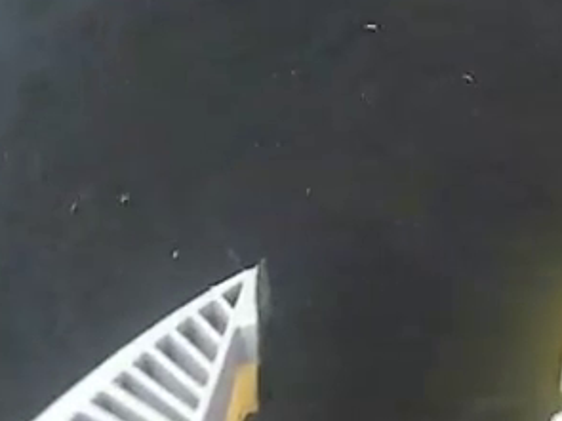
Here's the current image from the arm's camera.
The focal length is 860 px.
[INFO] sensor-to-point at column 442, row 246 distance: 21 cm
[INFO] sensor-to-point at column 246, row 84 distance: 22 cm
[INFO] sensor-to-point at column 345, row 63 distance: 22 cm
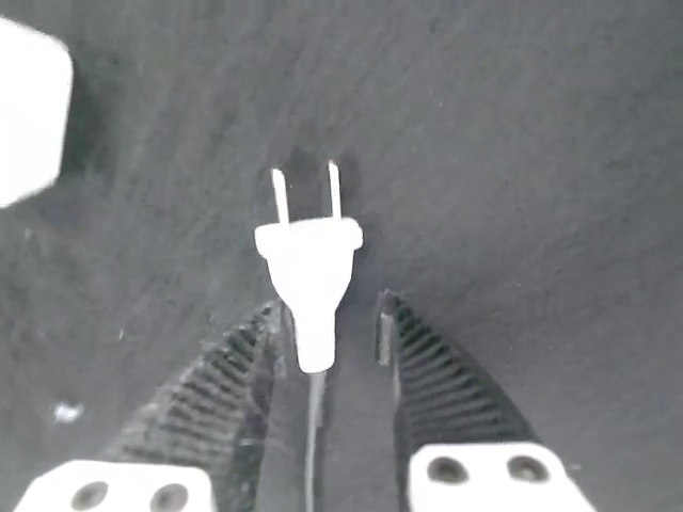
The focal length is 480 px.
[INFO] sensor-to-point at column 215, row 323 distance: 13 cm
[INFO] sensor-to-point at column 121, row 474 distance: 7 cm
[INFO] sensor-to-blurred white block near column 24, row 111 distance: 9 cm
